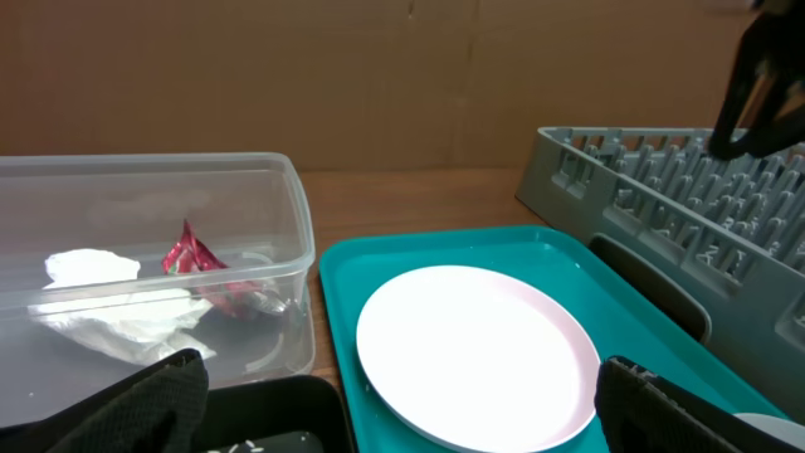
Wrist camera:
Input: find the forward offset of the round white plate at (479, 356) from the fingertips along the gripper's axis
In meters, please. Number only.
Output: 0.173
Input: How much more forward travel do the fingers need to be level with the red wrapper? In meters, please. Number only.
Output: 0.231
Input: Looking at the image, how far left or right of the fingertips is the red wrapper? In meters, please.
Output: left 0.184
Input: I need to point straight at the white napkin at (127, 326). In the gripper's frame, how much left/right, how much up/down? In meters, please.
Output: left 0.183 / down 0.104
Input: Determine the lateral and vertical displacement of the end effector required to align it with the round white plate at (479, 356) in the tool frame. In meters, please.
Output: right 0.060 / down 0.159
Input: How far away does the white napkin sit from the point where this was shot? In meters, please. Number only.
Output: 0.268
